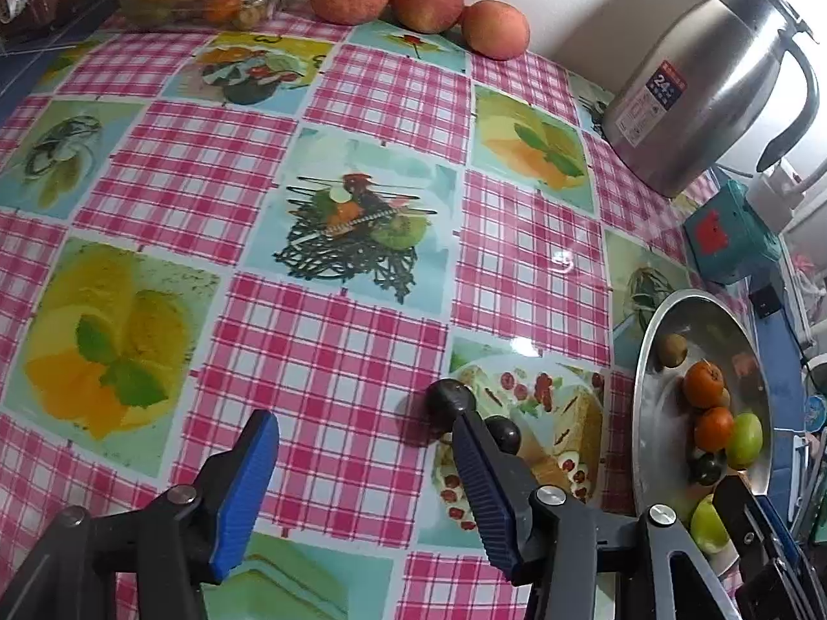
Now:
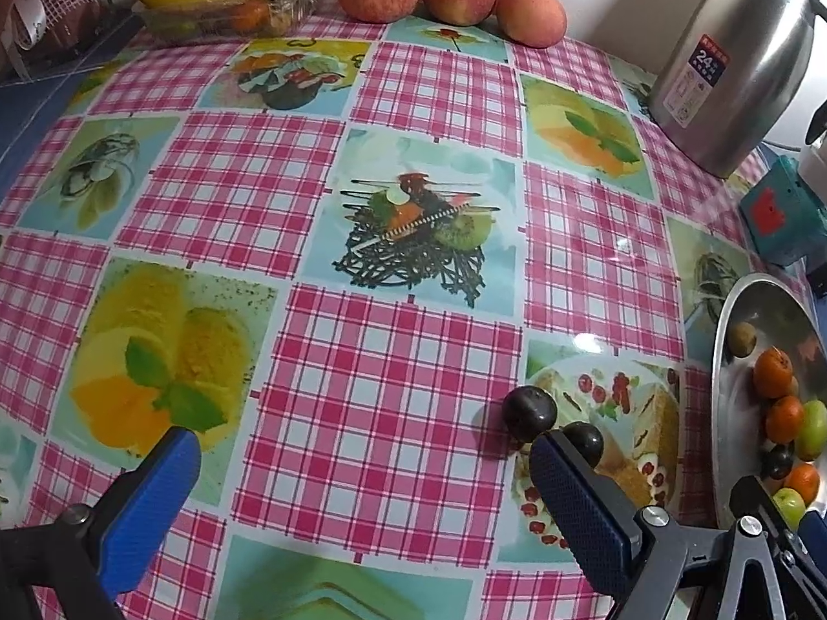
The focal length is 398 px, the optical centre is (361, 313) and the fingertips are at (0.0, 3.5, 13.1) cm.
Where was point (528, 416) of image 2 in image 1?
[447, 407]
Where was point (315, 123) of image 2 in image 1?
[270, 120]
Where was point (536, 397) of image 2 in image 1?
[456, 389]
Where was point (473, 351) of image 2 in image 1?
[400, 344]
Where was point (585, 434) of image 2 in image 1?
[502, 427]
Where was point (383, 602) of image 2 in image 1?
[310, 576]
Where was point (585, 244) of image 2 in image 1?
[518, 251]
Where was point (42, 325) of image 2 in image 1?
out of view
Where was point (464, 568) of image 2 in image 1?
[385, 547]
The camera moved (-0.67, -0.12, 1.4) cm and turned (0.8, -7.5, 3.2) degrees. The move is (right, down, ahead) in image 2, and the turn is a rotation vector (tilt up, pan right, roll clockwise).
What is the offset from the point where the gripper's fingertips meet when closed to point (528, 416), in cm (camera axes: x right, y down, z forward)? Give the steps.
Match in image 1: (447, 407)
Lens distortion: too large to triangulate
Depth ≈ 15.9 cm
Right of the camera ≈ 7.3 cm
Down from the camera ≈ 4.5 cm
From the fingertips = (right, down, depth) − fingertips = (7.3, 4.5, 15.9) − (0.0, 3.5, 13.1) = (7.3, 1.0, 2.8) cm
Between the fingers? no
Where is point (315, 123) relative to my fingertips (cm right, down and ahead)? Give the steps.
Match in image 1: (270, 120)
Lens distortion: too large to triangulate
Depth ≈ 24.3 cm
Right of the camera ≈ -3.1 cm
Down from the camera ≈ -12.7 cm
From the fingertips = (right, down, depth) − fingertips = (-3.1, -12.7, 24.3) − (0.0, 3.5, 13.1) = (-3.1, -16.2, 11.2) cm
Between the fingers? no
